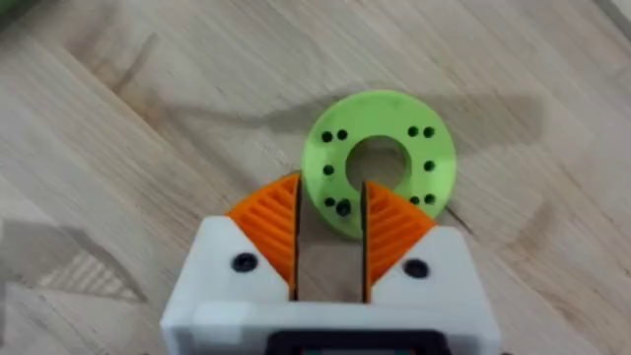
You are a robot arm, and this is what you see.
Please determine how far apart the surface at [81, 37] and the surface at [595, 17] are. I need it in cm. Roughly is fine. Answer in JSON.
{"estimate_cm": 31}
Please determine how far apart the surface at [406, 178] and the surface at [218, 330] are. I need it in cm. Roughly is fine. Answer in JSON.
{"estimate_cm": 14}
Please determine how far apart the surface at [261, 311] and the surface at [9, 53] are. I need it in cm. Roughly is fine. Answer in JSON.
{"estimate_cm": 24}
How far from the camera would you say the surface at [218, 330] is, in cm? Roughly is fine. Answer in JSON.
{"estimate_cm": 10}
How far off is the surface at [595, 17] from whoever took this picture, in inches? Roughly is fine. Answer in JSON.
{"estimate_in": 8}
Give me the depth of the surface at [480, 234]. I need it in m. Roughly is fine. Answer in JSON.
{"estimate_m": 0.23}
